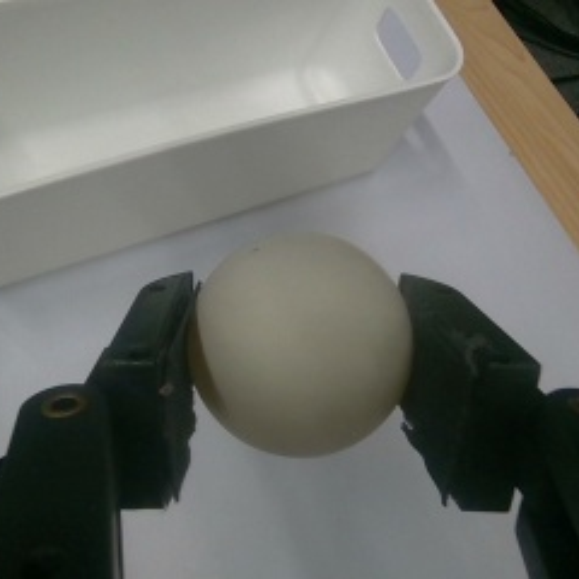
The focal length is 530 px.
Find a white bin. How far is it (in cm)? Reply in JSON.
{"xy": [131, 133], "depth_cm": 32.0}
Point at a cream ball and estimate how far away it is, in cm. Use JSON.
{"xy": [300, 346], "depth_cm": 8.3}
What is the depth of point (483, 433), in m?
0.074
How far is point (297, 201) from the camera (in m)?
0.323
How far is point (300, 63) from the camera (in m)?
0.347
